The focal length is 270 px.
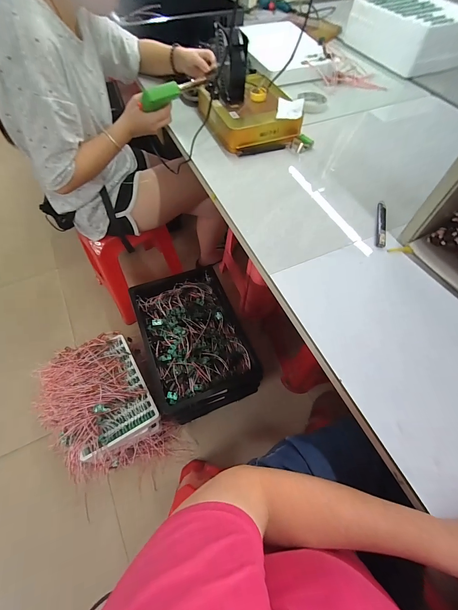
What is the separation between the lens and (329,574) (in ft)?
0.690

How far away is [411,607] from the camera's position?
0.397m

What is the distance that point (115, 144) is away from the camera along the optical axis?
0.659 meters

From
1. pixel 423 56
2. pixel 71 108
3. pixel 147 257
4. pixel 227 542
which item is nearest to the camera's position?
pixel 227 542

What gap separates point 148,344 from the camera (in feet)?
2.790

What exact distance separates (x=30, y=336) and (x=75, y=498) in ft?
2.671

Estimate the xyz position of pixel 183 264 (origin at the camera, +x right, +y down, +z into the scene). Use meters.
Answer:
(-0.257, -0.226, 1.546)

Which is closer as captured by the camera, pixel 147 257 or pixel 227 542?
pixel 227 542

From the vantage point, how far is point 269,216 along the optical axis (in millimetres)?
560

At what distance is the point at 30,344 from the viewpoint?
1357 mm

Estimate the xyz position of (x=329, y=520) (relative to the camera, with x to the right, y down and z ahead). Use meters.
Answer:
(0.098, 0.210, 0.267)

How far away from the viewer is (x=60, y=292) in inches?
49.73

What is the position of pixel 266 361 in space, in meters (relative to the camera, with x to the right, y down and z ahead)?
(0.157, 0.241, 1.162)

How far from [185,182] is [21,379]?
1.233 metres

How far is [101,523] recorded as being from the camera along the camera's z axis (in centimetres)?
90.7

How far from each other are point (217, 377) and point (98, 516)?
0.631 metres

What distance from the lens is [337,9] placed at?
108.1 cm

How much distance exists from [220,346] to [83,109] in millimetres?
710

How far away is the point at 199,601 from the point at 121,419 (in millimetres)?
814

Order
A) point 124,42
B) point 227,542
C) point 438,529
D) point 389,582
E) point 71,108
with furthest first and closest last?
point 124,42, point 71,108, point 389,582, point 438,529, point 227,542

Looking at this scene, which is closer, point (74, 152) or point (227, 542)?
point (227, 542)

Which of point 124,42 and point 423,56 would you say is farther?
point 423,56

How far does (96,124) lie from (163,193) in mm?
259
